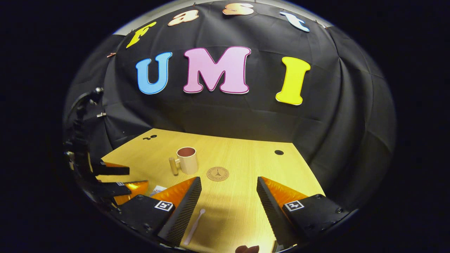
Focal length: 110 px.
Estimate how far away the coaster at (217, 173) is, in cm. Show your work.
Physical size ≈ 8.7 cm
Edge pixels: (206, 174), (229, 174)
Size in the image = 229 - 206 = 23 px
Depth = focal length · physical size / size in the image = 110 · 8.7 / 23 = 41.6 cm
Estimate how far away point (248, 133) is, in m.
0.706
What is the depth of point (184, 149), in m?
0.419
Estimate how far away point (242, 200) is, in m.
0.279
